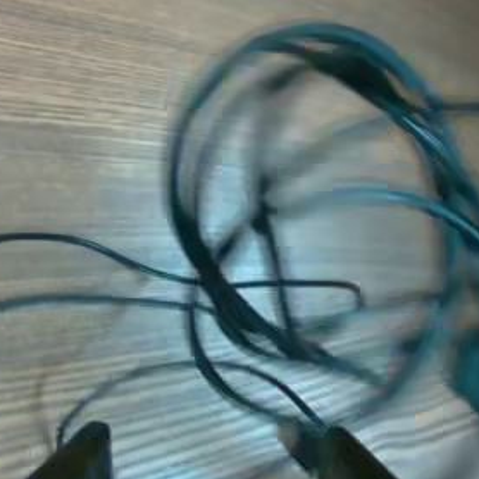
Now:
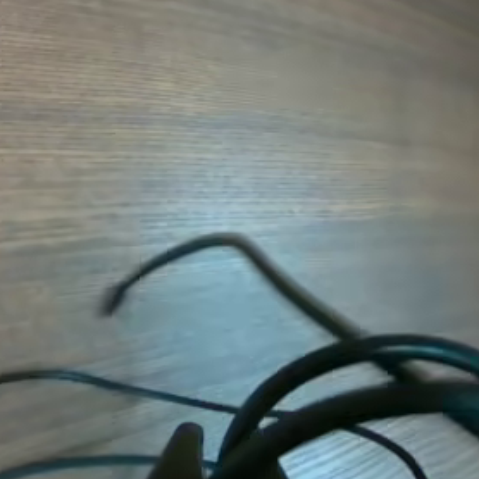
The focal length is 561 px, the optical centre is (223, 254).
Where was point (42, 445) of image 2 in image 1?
[47, 286]
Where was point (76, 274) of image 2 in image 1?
[83, 154]
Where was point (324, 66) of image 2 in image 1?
[300, 18]
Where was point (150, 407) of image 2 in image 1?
[137, 275]
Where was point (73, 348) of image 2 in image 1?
[76, 213]
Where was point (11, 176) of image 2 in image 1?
[36, 66]
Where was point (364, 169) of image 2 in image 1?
[332, 111]
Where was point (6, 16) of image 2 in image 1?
out of view
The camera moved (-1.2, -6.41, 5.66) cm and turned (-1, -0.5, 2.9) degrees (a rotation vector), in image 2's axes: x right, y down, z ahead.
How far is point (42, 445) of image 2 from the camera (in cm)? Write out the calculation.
In image 1: (47, 286)
Lens distortion: small
Corrected for the turn = (47, 286) rotated by (1, 0.5, -2.9) degrees = (54, 285)
Parallax in y = 285 - 445 = -160 px
Pixels from centre = 285 - 254 = 31 px
Depth = (focal length * move down - pixels from centre * move ahead) / parallax = (561 * (-6.41) - 31 * 5.66) / (-160) = (-3596.01 - 175.46) / (-160) = -3771.47 / (-160) = 23.6 cm
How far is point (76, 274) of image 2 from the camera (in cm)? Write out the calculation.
In image 1: (83, 154)
Lens distortion: small
Corrected for the turn = (83, 154) rotated by (1, 0.5, -2.9) degrees = (83, 151)
Parallax in y = 151 - 274 = -123 px
Pixels from centre = 151 - 254 = -103 px
Depth = (focal length * move down - pixels from centre * move ahead) / parallax = (561 * (-6.41) - (-103) * 5.66) / (-123) = (-3596.01 - (-582.98)) / (-123) = -3013.03 / (-123) = 24.5 cm
